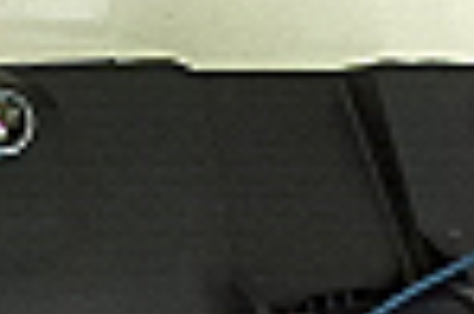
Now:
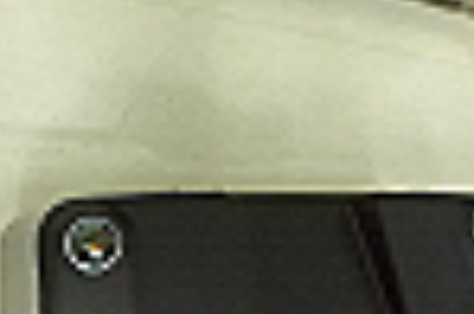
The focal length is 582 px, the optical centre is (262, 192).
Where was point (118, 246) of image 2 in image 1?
[28, 126]
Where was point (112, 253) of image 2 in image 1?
[20, 134]
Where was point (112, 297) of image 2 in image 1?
[21, 188]
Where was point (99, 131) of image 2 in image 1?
[50, 14]
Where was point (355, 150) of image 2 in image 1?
[362, 33]
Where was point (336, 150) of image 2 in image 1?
[339, 33]
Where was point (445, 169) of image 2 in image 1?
[470, 55]
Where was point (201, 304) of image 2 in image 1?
[142, 196]
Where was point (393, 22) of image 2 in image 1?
out of view
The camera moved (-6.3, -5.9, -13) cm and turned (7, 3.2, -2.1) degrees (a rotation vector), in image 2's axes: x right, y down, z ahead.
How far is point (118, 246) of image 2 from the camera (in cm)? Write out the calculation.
Same point in image 1: (28, 126)
Lens distortion: small
Corrected for the turn = (28, 126) rotated by (-7, -3.2, 2.1) degrees = (-7, 187)
Parallax in x = -7 − 118 = -125 px
Pixels from centre = -7 − 262 = -269 px
Depth = (focal length × move right − pixels from centre × move ahead) / parallax = (582 × (-6.3) − (-269) × (-13)) / (-125) = (-3666.6 − 3497) / (-125) = -7163.6 / (-125) = 57.3 cm
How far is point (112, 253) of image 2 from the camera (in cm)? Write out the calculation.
Same point in image 1: (20, 134)
Lens distortion: small
Corrected for the turn = (20, 134) rotated by (-7, -3.2, 2.1) degrees = (-17, 195)
Parallax in x = -17 − 112 = -129 px
Pixels from centre = -17 − 262 = -279 px
Depth = (focal length × move right − pixels from centre × move ahead) / parallax = (582 × (-6.3) − (-279) × (-13)) / (-129) = (-3666.6 − 3627) / (-129) = -7293.6 / (-129) = 56.5 cm
